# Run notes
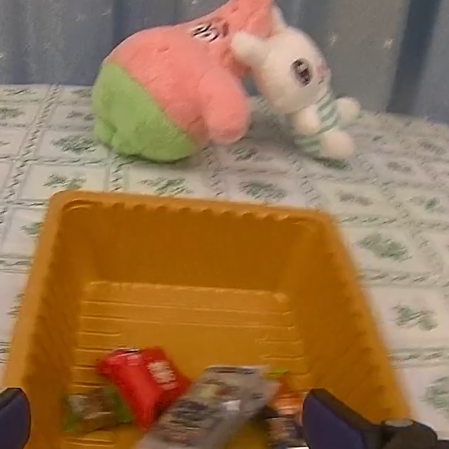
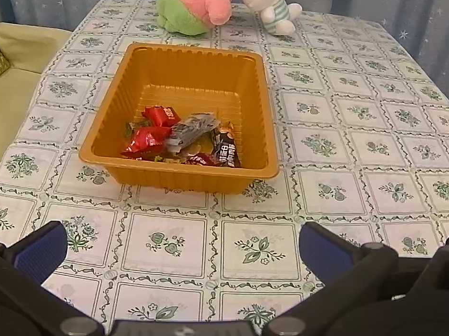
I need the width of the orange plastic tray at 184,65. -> My estimate is 21.3 centimetres.
